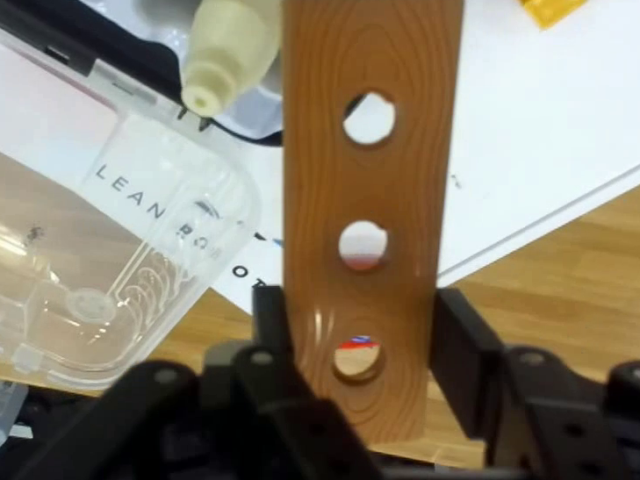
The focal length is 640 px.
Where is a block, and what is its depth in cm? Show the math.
Pixel: (367, 183)
Edges: (284, 216), (443, 221)
Span in pixels = √((443 − 284)² + (221 − 216)²) = 159 px
Actual span ≈ 3.9 cm
Depth = focal length × actual span ÷ span in pixels = 640 × 3.9 ÷ 159 = 15.7 cm
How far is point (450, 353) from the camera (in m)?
0.15
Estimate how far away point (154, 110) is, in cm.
28.7
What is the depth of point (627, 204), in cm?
46.3
